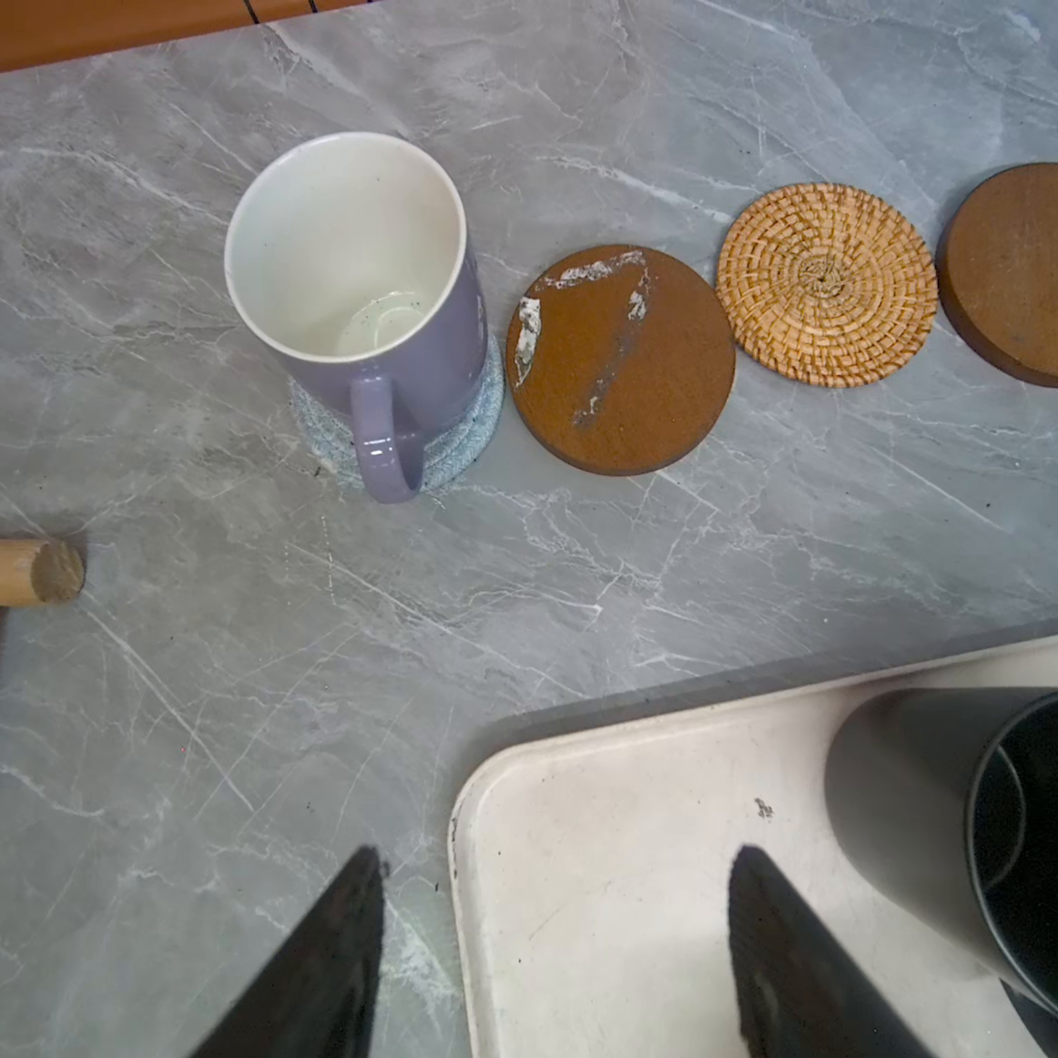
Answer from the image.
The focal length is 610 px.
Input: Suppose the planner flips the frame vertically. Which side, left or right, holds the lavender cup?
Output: Left
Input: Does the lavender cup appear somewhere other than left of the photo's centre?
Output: No
